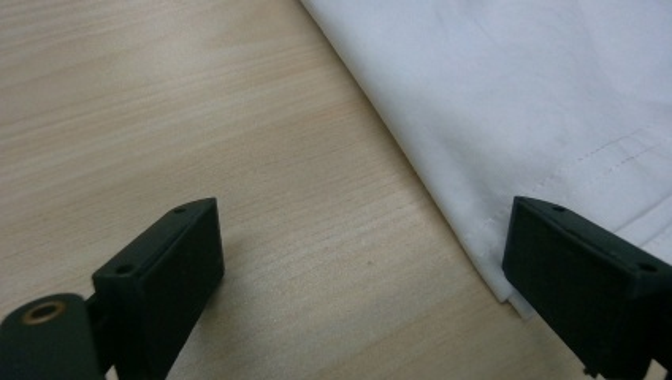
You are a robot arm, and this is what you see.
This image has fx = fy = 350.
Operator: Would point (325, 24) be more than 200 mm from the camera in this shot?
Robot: no
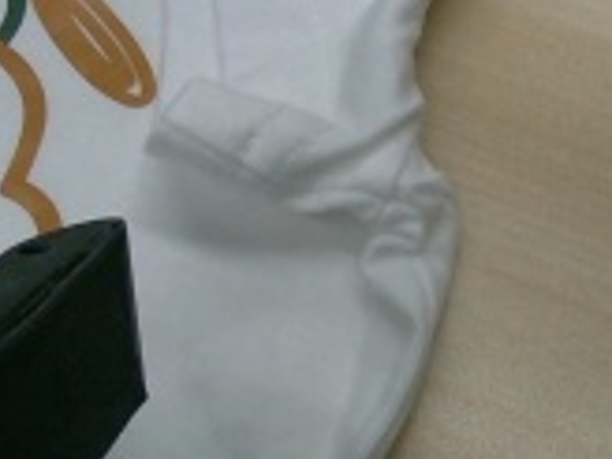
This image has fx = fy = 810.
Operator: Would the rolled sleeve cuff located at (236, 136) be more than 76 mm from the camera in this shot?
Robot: yes
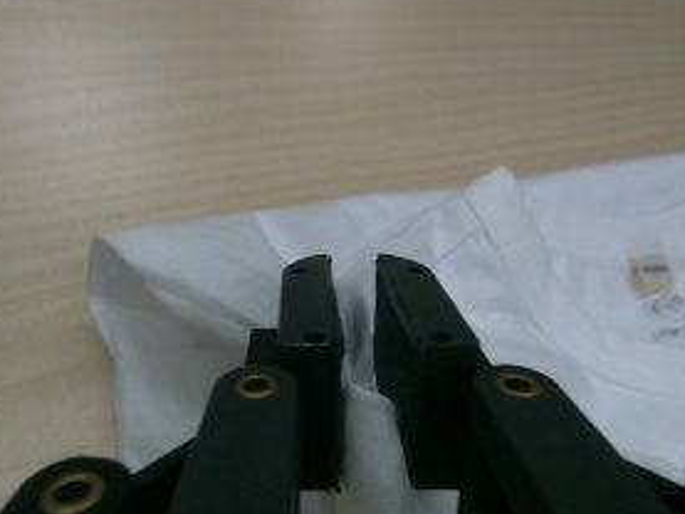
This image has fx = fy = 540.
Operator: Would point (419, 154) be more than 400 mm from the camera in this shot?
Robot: no
